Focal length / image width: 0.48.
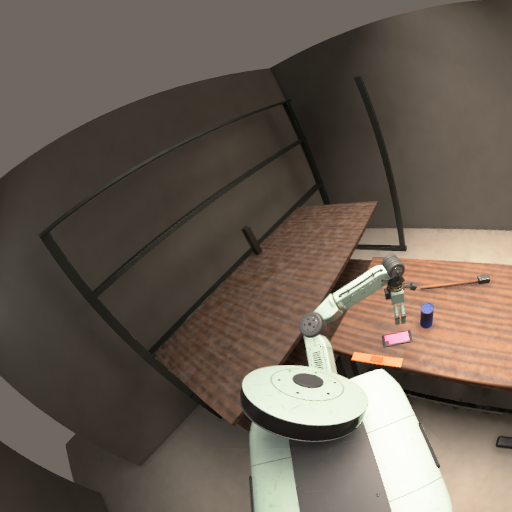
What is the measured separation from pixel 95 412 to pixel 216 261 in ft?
5.529

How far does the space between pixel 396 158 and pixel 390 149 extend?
12.5 centimetres

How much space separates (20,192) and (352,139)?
3.215 m

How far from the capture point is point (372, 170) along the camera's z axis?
263.7 centimetres

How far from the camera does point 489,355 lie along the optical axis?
676 mm

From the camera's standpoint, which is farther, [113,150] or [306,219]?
[306,219]

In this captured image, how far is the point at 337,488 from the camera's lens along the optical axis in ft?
0.973

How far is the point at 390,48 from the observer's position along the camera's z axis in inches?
60.71

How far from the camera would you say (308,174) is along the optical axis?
304.4 centimetres

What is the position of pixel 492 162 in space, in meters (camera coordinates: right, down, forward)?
(2.444, -0.966, 1.556)

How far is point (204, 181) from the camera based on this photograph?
6.588 ft

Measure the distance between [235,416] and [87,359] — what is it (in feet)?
4.104

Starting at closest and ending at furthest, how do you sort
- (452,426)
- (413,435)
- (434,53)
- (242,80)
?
(413,435), (452,426), (434,53), (242,80)

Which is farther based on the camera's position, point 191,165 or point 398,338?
point 191,165

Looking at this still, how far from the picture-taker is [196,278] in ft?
6.590

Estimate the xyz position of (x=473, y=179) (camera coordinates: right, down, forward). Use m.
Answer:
(2.354, -0.828, 1.824)

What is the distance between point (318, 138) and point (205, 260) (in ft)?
6.896

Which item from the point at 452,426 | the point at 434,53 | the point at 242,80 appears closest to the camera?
the point at 452,426

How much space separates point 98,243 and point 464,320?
2.235 meters

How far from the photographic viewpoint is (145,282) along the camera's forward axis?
5.580 ft

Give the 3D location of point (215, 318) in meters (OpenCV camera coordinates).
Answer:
(-0.250, 0.385, 1.467)

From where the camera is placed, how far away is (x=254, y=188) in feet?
7.898
